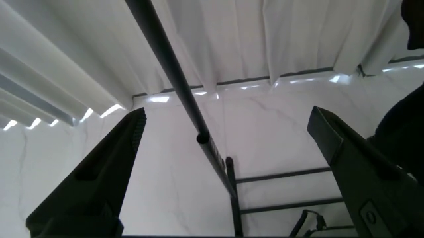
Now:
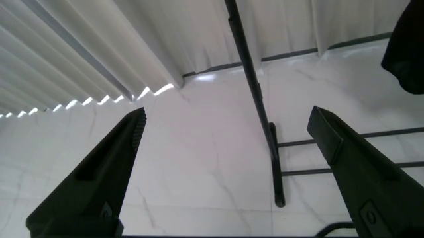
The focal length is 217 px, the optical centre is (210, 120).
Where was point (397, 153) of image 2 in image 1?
[335, 187]
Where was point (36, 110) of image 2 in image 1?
out of view
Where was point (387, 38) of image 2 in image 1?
[328, 71]
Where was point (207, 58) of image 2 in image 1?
[159, 80]
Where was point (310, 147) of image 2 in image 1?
[264, 183]
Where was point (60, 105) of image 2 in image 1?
out of view
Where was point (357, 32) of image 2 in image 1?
[304, 64]
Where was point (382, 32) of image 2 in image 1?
[324, 67]
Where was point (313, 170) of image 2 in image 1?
[269, 207]
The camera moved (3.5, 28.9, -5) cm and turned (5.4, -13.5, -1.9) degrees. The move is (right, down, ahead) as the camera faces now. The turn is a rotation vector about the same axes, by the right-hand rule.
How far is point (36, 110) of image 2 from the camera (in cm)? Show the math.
Match in image 1: out of view, so can't triangulate
Depth ~ 200.9 cm
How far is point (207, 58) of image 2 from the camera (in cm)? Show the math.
Match in image 1: (159, 80)
Lens distortion: small
Without the rotation = (159, 80) rotated by (-5.4, 13.5, 1.9) degrees = (212, 101)
Shift in y = 101 - 58 = 43 px
Pixels from centre = 101 - 120 = -19 px
Depth = (focal length * move down - pixels from centre * move ahead) / shift = (217 * 28.9 - (-19) * (-5)) / 43 = (6271.3 - 95) / 43 = 6176.3 / 43 = 143.6 cm
